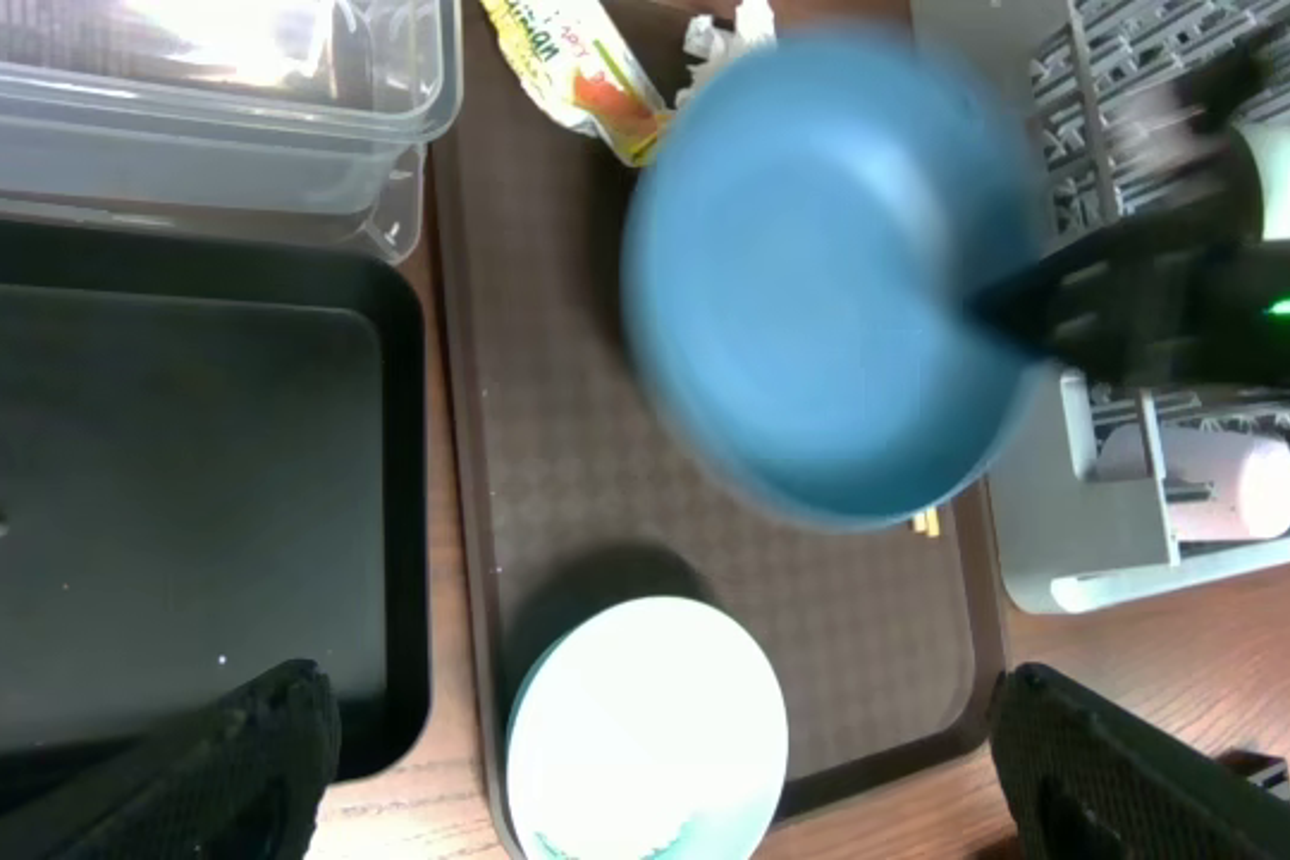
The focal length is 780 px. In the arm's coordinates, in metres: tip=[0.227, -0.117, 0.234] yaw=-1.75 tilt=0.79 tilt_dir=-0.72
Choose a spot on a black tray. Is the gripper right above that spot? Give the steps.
Black tray: pixel (161, 385)
Going straight down, the gripper lands at: (376, 622)
Error right in the picture ≈ -0.082 m
Error up in the picture ≈ 0.084 m
Picture right, in the arm's axes = (cos(yaw), sin(yaw)) = (cos(-1.75), sin(-1.75)) = (-0.178, -0.984)
Picture up, in the arm's axes = (-sin(yaw), cos(yaw)) = (0.984, -0.178)
Move = error right · picture right + error up · picture up = -0.082 · (-0.178, -0.984) + 0.084 · (0.984, -0.178) = (0.097, 0.066) m
New position = tip + move = (0.227, -0.117) + (0.097, 0.066) = (0.324, -0.051) m
Distance to move = √(0.097² + 0.066²) = 0.117 m
Lined up (within 0.02 m)? 0.117 ≥ 0.02, so no
